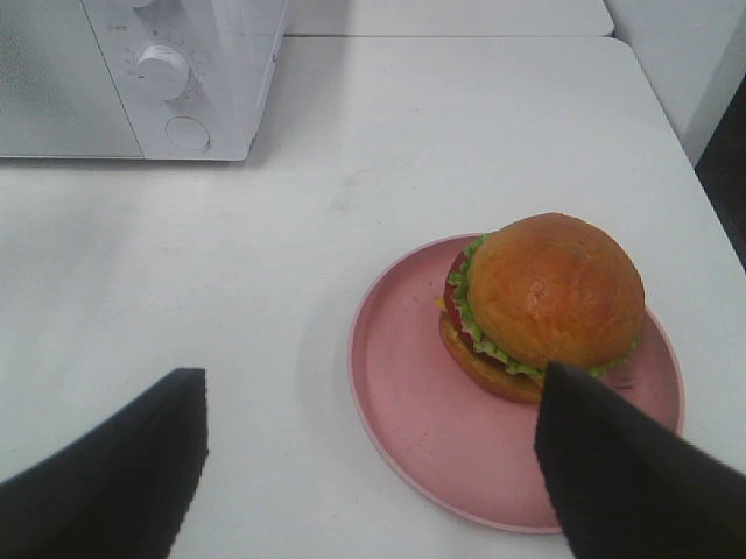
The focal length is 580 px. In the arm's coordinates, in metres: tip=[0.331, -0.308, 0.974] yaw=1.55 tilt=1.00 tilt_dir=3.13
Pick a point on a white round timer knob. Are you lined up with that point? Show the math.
White round timer knob: pixel (161, 69)
Where the gripper would land if lowered straight down: below the picture
Offset right in the picture: about -0.151 m
Offset up in the picture: about 0.326 m
Picture right, in the arm's axes = (cos(yaw), sin(yaw)) = (cos(1.55), sin(1.55)) = (0.021, 1.000)
Picture up, in the arm's axes = (-sin(yaw), cos(yaw)) = (-1.000, 0.021)
Move = offset right * picture right + offset up * picture up = -0.151 * (0.021, 1.000) + 0.326 * (-1.000, 0.021) = (-0.329, -0.144) m
Goal = tip + move = (0.331, -0.308) + (-0.329, -0.144) = (0.002, -0.452) m
Distance to move = sqrt((-0.329)^2 + (-0.144)^2) = 0.359 m
Lined up (within 0.02 m)? 0.359 >= 0.02, so no
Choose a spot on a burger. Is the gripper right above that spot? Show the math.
Burger: pixel (544, 290)
Where the gripper would land if lowered straight down: below the picture
Offset right in the picture: about 0.100 m
Offset up in the picture: about 0.132 m
Picture right, in the arm's axes = (cos(yaw), sin(yaw)) = (cos(1.55), sin(1.55)) = (0.021, 1.000)
Picture up, in the arm's axes = (-sin(yaw), cos(yaw)) = (-1.000, 0.021)
Move = offset right * picture right + offset up * picture up = 0.100 * (0.021, 1.000) + 0.132 * (-1.000, 0.021) = (-0.130, 0.103) m
Goal = tip + move = (0.331, -0.308) + (-0.130, 0.103) = (0.201, -0.205) m
Distance to move = sqrt((-0.130)^2 + 0.103^2) = 0.166 m
Lined up (within 0.02 m)? 0.166 >= 0.02, so no
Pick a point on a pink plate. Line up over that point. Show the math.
Pink plate: pixel (459, 441)
Where the gripper would land if lowered straight down: below the picture
Offset right in the picture: about 0.057 m
Offset up in the picture: about 0.076 m
Picture right, in the arm's axes = (cos(yaw), sin(yaw)) = (cos(1.55), sin(1.55)) = (0.021, 1.000)
Picture up, in the arm's axes = (-sin(yaw), cos(yaw)) = (-1.000, 0.021)
Move = offset right * picture right + offset up * picture up = 0.057 * (0.021, 1.000) + 0.076 * (-1.000, 0.021) = (-0.075, 0.059) m
Goal = tip + move = (0.331, -0.308) + (-0.075, 0.059) = (0.256, -0.249) m
Distance to move = sqrt((-0.075)^2 + 0.059^2) = 0.095 m
Lined up already (within 0.02 m)? 0.095 >= 0.02, so no
